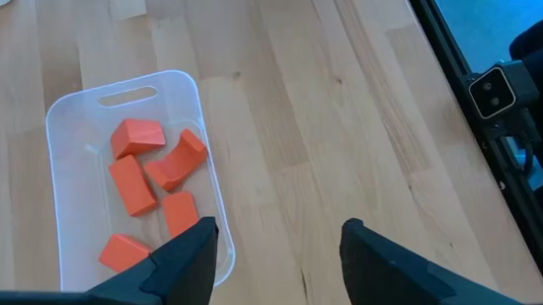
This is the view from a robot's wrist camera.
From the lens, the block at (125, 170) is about 33.9 cm away.
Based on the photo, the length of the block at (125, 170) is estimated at 6.4 cm.
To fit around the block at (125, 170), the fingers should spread 3.1 cm.
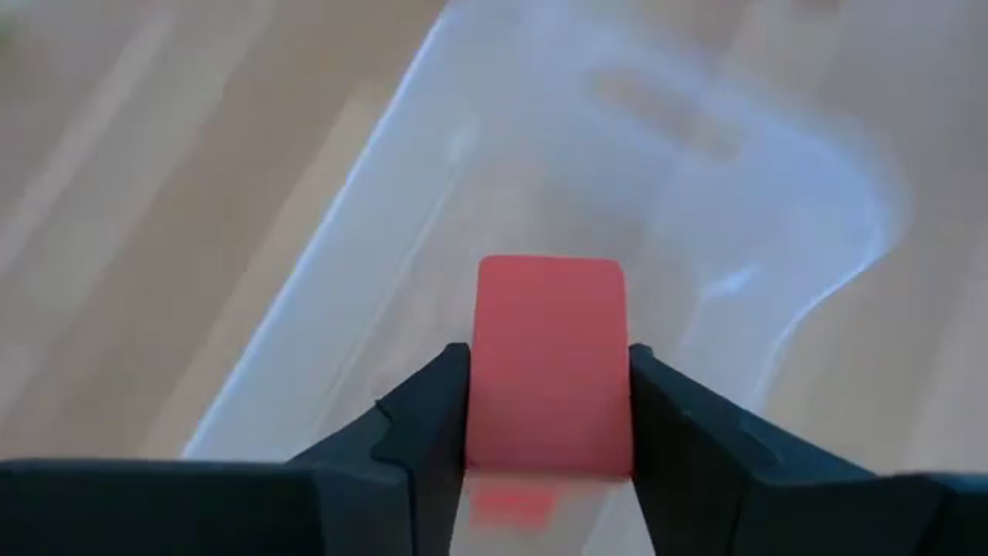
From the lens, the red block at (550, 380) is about 9.2 cm away.
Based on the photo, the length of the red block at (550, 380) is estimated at 4.1 cm.
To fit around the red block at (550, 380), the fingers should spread 2.9 cm.
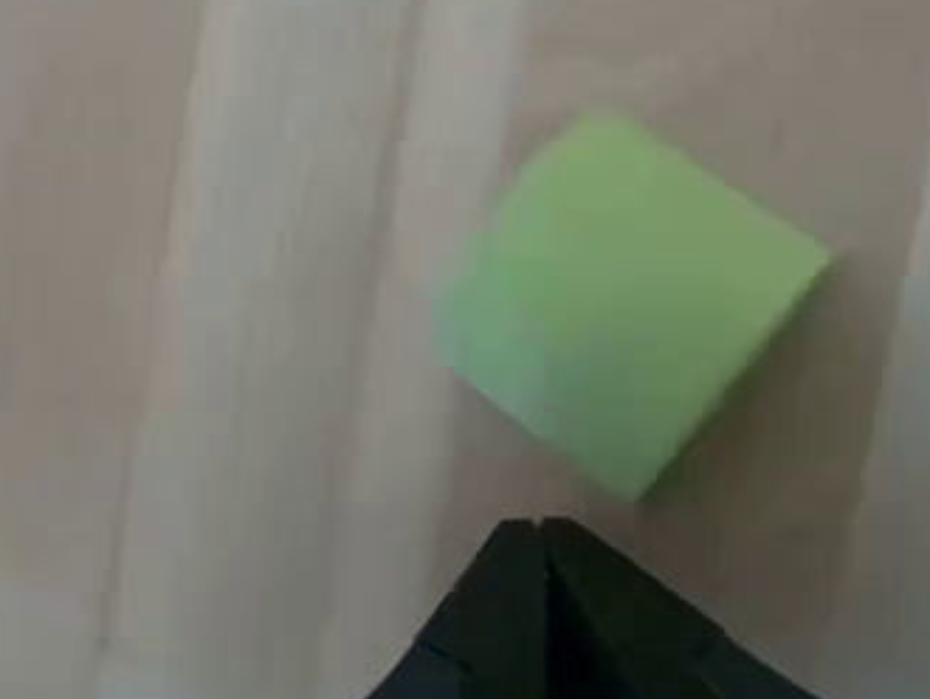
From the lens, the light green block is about 9.1 cm away.
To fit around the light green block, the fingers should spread 3.1 cm.
